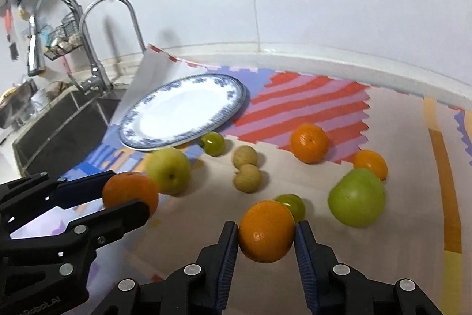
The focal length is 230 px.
Input: Distance from camera: which is greater, the smaller orange or the green apple?
Output: Between the green apple and the smaller orange, the one that lies farther from the camera is the green apple.
Input: Let me check the distance from the green apple located at x=357, y=202 to the smaller orange located at x=266, y=231.
Output: The 3D distance between the green apple and the smaller orange comes to 8.6 centimeters.
Input: narrower than 5 centimeters, the smaller orange? Return a boolean.
Output: true
